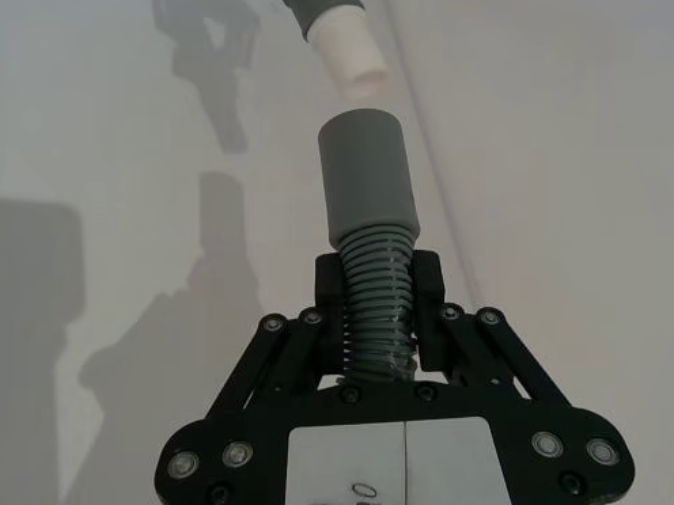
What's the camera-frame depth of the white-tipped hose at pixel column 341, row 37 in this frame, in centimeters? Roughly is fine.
19
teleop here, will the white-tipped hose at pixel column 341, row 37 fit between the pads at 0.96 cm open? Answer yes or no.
No.
